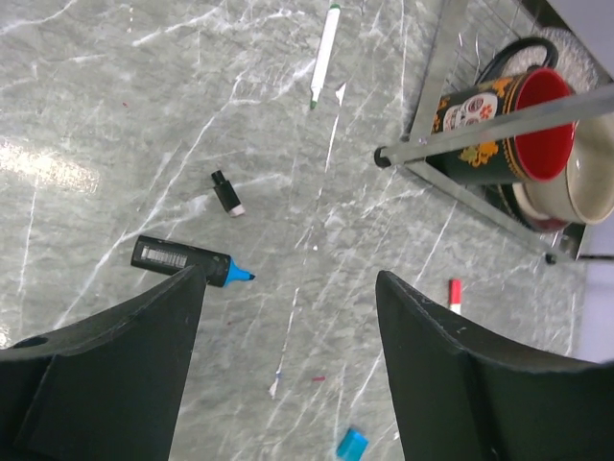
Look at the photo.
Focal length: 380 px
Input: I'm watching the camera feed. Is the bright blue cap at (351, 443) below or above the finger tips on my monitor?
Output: below
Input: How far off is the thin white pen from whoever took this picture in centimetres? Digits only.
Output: 37.3
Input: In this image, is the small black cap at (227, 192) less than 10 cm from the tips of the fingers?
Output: no
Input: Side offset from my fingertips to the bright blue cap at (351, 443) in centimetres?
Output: right by 5.3
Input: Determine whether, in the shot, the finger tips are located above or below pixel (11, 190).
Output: below
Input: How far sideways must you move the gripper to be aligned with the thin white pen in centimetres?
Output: right by 2.1
